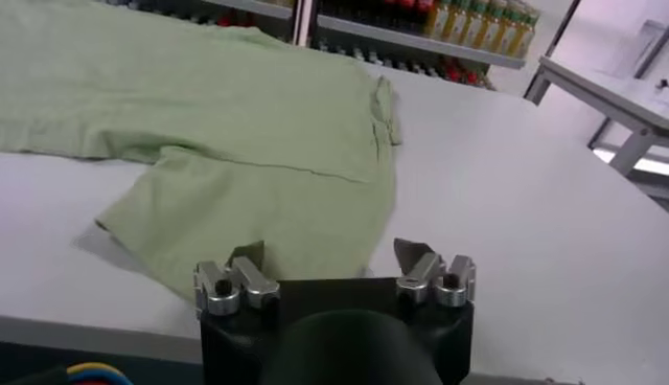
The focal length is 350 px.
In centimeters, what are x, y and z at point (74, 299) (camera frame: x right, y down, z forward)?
(-13.8, 5.4, 17.9)

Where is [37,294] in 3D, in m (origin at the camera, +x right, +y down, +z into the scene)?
(-0.155, 0.050, 0.177)

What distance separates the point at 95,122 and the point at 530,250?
0.398m

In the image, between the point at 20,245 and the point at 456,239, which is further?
the point at 456,239

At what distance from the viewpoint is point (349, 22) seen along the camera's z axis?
1.317 metres

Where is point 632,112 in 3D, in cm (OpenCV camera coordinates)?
(77.2, -22.1, 90.2)

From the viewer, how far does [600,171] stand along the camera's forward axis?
486 millimetres

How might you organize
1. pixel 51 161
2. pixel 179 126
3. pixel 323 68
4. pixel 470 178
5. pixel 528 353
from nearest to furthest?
1. pixel 528 353
2. pixel 51 161
3. pixel 179 126
4. pixel 470 178
5. pixel 323 68

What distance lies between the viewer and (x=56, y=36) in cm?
42.7

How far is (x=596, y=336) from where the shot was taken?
9.53 inches

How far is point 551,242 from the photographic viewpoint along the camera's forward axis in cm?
32.2

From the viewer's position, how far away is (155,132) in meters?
0.306

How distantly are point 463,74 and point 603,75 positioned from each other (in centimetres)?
51.1

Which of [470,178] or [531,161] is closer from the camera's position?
[470,178]

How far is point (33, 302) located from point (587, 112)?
111.28 inches

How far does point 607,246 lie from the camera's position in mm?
337

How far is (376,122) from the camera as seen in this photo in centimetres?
43.6

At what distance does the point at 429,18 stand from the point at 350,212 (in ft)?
4.439

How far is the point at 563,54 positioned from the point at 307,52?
82.79 inches

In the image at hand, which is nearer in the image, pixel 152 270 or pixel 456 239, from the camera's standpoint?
pixel 152 270

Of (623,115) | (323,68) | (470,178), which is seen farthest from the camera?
(623,115)

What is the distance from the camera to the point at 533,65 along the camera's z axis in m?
1.689

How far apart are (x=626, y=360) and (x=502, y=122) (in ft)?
1.298
